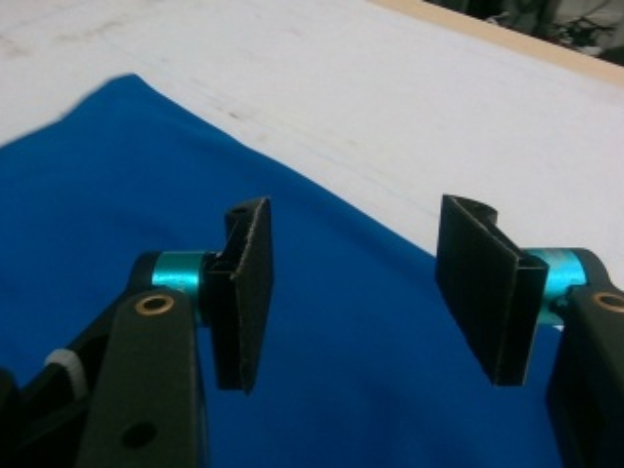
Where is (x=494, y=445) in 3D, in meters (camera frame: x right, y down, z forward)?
(0.065, 0.075, 0.149)

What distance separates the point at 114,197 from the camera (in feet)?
0.752

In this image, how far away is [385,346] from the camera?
0.176 m

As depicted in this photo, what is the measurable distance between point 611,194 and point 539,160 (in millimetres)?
43

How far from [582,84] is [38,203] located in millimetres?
372

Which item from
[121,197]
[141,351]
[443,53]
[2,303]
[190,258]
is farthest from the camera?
[443,53]

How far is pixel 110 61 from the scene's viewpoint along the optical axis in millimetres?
328

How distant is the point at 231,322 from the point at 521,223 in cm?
19.5

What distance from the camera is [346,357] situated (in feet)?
0.570

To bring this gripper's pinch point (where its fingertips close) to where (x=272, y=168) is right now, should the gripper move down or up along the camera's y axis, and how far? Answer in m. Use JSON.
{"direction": "up", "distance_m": 0.044}

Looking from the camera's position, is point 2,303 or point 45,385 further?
point 2,303

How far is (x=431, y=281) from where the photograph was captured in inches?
7.43

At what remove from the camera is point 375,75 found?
0.318 meters

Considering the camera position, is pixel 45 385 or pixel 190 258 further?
pixel 190 258

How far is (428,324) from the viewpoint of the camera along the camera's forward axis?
0.586 ft

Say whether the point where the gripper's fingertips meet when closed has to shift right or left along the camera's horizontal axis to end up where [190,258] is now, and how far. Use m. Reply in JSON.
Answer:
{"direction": "left", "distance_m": 0.034}

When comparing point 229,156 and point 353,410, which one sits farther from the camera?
point 229,156

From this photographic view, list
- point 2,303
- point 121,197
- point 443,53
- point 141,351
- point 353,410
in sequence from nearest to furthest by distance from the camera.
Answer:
point 141,351 → point 353,410 → point 2,303 → point 121,197 → point 443,53

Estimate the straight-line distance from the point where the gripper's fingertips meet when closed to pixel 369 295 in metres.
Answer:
0.082

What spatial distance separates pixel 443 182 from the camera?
0.245m

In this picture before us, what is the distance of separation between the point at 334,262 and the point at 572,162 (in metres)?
0.169

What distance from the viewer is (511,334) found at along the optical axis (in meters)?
0.081

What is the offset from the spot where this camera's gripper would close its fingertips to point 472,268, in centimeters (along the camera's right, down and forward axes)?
(2.6, 0.1, -1.9)

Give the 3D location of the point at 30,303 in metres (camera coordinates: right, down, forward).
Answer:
(-0.126, 0.031, 0.189)

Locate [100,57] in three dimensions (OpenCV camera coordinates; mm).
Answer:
(-166, -139, 332)

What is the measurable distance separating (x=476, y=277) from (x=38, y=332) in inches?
7.11

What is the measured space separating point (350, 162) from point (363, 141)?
0.023 meters
